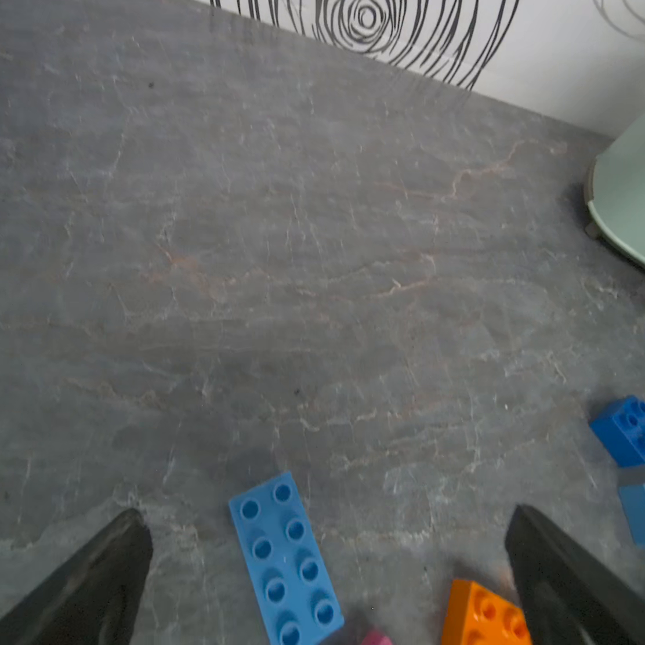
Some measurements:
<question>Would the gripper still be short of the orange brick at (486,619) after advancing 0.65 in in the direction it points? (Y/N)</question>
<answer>Y</answer>
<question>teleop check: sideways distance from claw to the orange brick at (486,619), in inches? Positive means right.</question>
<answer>2.9</answer>
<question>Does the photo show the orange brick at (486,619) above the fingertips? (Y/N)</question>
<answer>N</answer>
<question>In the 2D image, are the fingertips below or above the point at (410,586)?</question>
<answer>above</answer>
